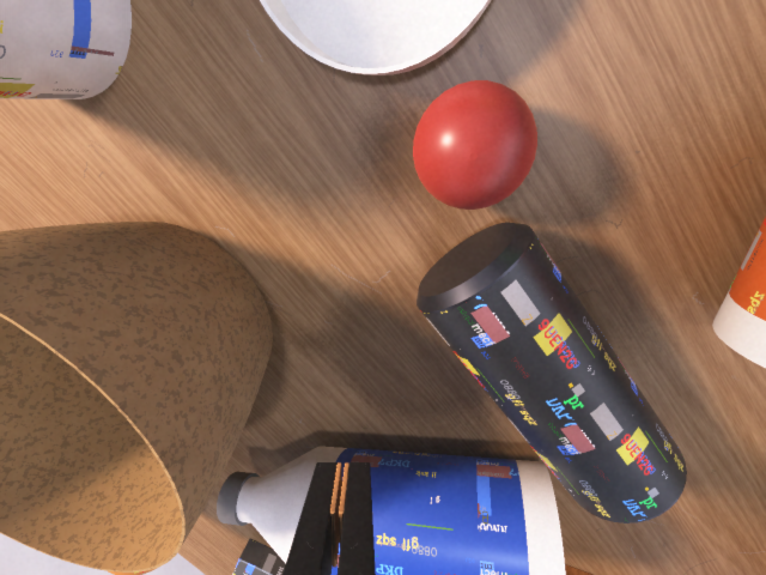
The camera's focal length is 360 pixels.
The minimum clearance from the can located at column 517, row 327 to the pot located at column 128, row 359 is 0.084 meters.
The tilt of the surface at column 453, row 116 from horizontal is 38 deg.
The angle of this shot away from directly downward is 29 deg.
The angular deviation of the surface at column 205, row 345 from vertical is 8 deg.
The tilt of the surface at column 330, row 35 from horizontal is 0 deg.
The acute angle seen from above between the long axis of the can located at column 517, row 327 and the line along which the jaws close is 50 deg.
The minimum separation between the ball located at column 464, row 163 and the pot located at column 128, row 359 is 0.103 meters.
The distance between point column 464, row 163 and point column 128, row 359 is 0.123 meters.
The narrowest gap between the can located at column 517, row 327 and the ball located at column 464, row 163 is 0.011 meters.
